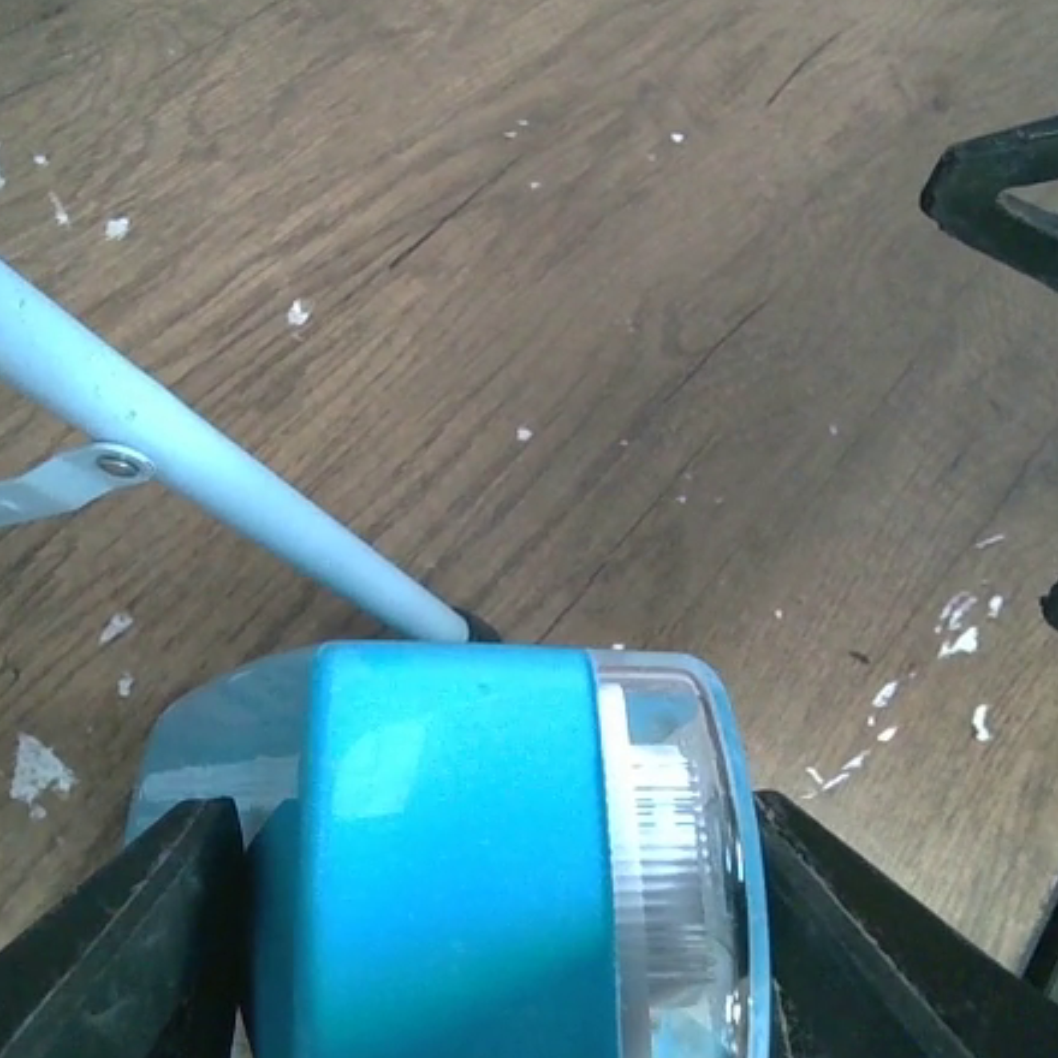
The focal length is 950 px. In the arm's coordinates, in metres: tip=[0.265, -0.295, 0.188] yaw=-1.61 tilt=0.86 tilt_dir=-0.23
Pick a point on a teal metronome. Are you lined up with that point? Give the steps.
Teal metronome: pixel (455, 852)
Going straight down, the gripper lands at: (482, 851)
Error right in the picture ≈ -0.008 m
Error up in the picture ≈ -0.001 m
Picture right, in the arm's axes = (cos(yaw), sin(yaw)) = (cos(-1.61), sin(-1.61)) = (-0.039, -0.999)
Picture up, in the arm's axes = (-sin(yaw), cos(yaw)) = (0.999, -0.039)
Move = error right × picture right + error up × picture up = -0.008 × (-0.039, -0.999) + (-0.001) × (0.999, -0.039) = (-0.001, 0.008) m
Target = tip + move = (0.265, -0.295) + (-0.001, 0.008) = (0.264, -0.287) m
Length of the move = √((-0.001)² + 0.008²) = 0.008 m
Lined up (within 0.02 m)? 0.008 < 0.02, so yes
